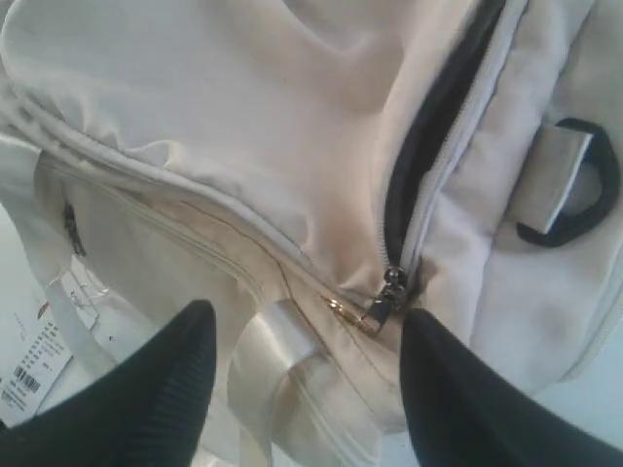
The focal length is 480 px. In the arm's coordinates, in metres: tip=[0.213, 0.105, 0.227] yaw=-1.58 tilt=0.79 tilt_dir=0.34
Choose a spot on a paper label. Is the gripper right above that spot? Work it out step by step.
Paper label: at (29, 374)
Going straight down, the gripper lands at: (411, 381)
Error right in the image ≈ -0.318 m
Error up in the image ≈ 0.006 m
Image right, in the arm's axes = (cos(yaw), sin(yaw)) = (cos(-1.58), sin(-1.58)) = (-0.009, -1.000)
Image up, in the arm's axes = (-sin(yaw), cos(yaw)) = (1.000, -0.009)
Move = error right × image right + error up × image up = -0.318 × (-0.009, -1.000) + 0.006 × (1.000, -0.009) = (0.009, 0.318) m
New position = tip + move = (0.213, 0.105) + (0.009, 0.318) = (0.222, 0.423) m
Distance to move = √(0.009² + 0.318²) = 0.318 m
Lined up (within 0.02 m)? 0.318 ≥ 0.02, so no
